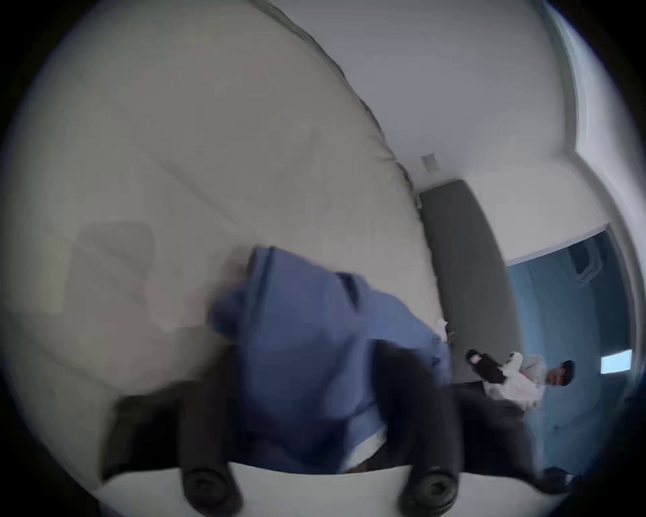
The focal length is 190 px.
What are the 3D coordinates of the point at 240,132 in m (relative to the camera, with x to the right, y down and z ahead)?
(-0.064, -0.099, 0.118)

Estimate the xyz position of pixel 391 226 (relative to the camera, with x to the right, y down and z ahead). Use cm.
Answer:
(15.2, -7.2, 40.4)

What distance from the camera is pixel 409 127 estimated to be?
3.420ft

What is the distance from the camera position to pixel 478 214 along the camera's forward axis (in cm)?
106.1

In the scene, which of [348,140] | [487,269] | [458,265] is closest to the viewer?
[348,140]

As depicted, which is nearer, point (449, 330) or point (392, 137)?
point (449, 330)

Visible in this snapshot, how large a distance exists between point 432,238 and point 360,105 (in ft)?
3.26

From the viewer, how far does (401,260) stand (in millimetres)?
397

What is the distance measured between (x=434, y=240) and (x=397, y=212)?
924mm

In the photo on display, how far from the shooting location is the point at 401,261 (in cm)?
39.5

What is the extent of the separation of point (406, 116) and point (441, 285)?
1145 mm

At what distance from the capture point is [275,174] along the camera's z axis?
0.14m

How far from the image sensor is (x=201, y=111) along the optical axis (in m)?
0.09

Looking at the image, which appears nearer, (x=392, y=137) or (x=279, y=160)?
(x=279, y=160)

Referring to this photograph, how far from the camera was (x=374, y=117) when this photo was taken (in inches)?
40.28

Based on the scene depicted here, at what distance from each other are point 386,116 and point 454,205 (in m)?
0.83

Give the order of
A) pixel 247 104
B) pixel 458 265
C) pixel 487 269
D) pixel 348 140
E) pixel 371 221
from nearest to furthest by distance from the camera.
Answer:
1. pixel 247 104
2. pixel 371 221
3. pixel 348 140
4. pixel 487 269
5. pixel 458 265

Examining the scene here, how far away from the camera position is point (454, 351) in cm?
80.8

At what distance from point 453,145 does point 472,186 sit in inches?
16.73

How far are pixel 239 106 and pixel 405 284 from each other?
0.40 meters

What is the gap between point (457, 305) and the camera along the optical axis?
92.2 centimetres

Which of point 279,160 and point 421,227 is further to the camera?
point 421,227

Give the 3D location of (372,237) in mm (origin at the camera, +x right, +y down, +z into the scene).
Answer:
(74, -33, 279)
